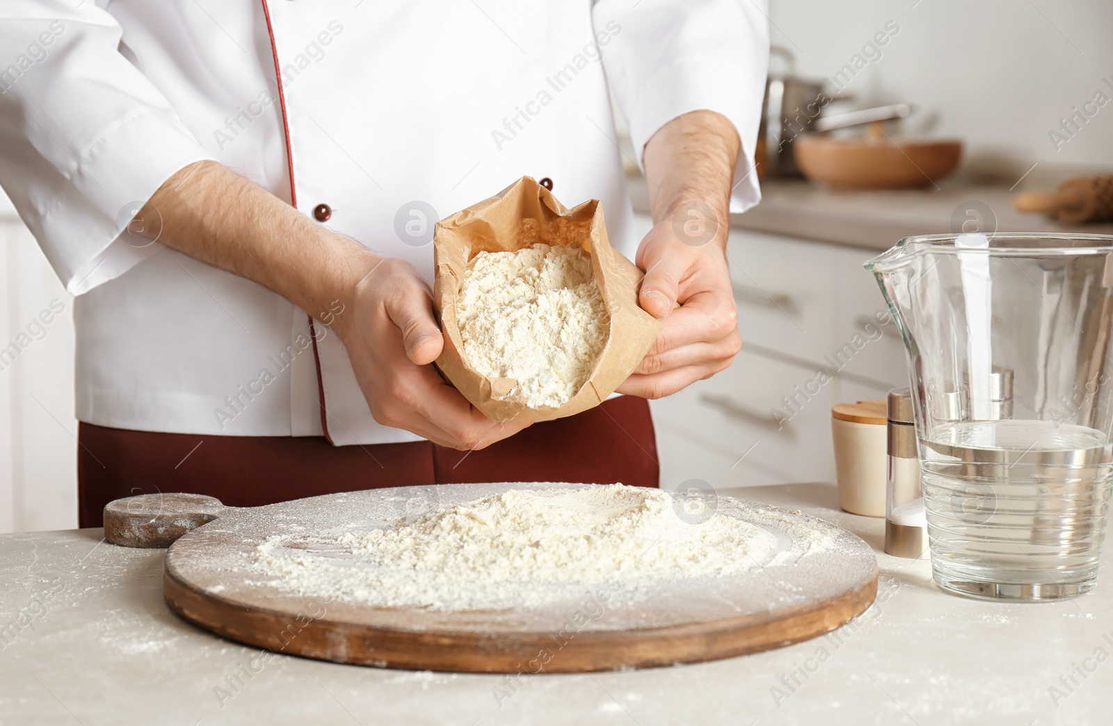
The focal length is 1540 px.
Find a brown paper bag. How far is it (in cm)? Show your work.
Position in the image: (520, 231)
Opposite edges: (482, 203), (602, 399)
Apparent span = sqrt((602 - 482)^2 + (399 - 203)^2) = 230 px
True span ≈ 13.4 cm
Distance from the camera = focal length * true span / apparent span = 1540 * 13.4 / 230 = 89.7 cm
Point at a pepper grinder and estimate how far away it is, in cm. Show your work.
Position in the image: (903, 482)
Opposite edges: (899, 389), (907, 555)
Apparent span = sqrt((907 - 899)^2 + (555 - 389)^2) = 166 px
True span ≈ 10.0 cm
Distance from the camera = focal length * true span / apparent span = 1540 * 10.0 / 166 = 92.8 cm
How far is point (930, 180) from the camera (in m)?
2.012
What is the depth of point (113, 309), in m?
1.088
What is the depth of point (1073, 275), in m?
0.803
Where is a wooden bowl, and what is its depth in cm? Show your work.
Position in the image: (875, 161)
Opposite edges: (797, 159), (957, 161)
Apparent span = sqrt((957 - 797)^2 + (161 - 159)^2) = 160 px
True span ≈ 21.1 cm
Distance from the camera = focal length * true span / apparent span = 1540 * 21.1 / 160 = 203.1 cm
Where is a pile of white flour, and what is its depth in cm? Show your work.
Position in the image: (528, 551)
Opposite edges: (256, 569), (826, 538)
Apparent span = sqrt((826 - 256)^2 + (569 - 538)^2) = 571 px
True span ≈ 31.4 cm
Distance from the camera = focal length * true span / apparent span = 1540 * 31.4 / 571 = 84.7 cm
